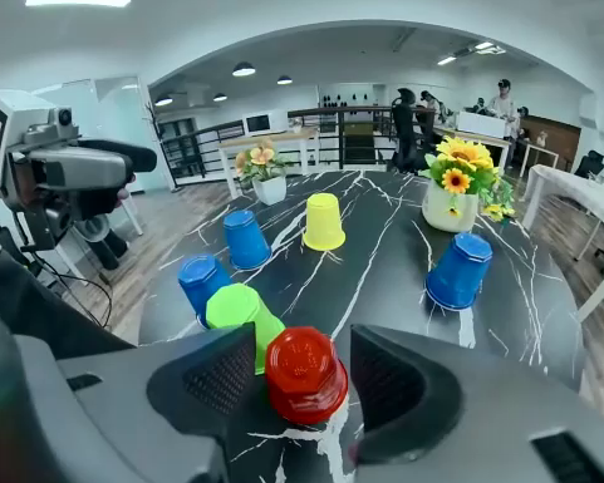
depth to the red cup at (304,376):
10 cm
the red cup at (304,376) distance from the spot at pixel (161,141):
421 cm
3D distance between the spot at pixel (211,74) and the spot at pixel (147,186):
309 cm
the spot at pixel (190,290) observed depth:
19 cm
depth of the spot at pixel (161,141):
278 cm
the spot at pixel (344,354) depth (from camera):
18 cm
